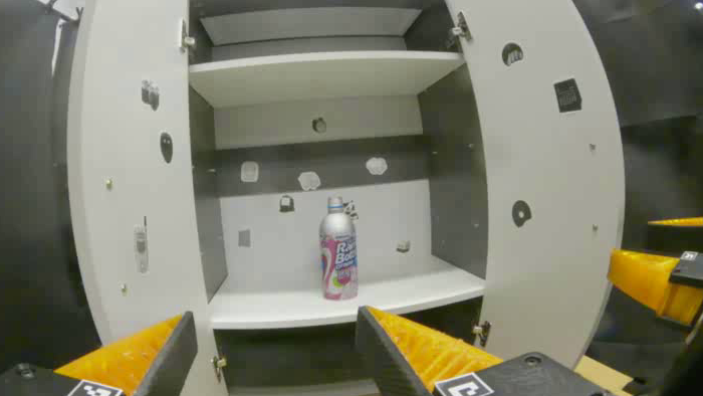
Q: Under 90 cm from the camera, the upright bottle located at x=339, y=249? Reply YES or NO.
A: YES
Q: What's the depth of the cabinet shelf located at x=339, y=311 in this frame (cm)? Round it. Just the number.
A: 47
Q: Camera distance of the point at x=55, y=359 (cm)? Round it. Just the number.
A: 53
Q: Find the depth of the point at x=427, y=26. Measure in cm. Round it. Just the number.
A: 56
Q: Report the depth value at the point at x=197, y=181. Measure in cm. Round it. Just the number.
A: 48
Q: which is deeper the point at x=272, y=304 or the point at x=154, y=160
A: point at x=272, y=304
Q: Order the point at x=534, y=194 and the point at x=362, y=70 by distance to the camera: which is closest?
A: point at x=534, y=194
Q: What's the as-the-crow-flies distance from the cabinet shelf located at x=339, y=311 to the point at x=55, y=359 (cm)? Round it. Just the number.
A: 92
